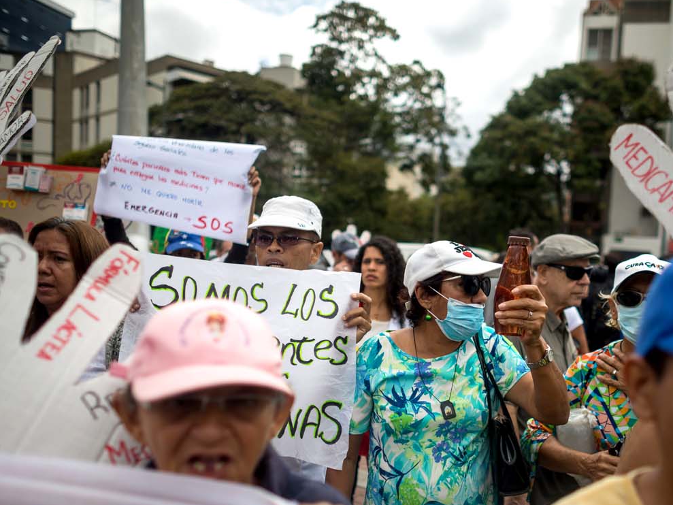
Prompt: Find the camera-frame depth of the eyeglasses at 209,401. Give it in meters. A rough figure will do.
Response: Estimated at 0.96 m.

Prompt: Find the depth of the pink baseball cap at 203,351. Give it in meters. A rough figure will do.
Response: Estimated at 0.95 m.

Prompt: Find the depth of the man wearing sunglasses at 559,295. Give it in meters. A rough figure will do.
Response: Estimated at 2.47 m.

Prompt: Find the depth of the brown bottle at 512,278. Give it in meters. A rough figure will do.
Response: Estimated at 1.65 m.

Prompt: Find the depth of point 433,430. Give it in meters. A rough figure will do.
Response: Estimated at 1.56 m.

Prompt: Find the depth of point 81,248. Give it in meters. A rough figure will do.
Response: Estimated at 1.65 m.

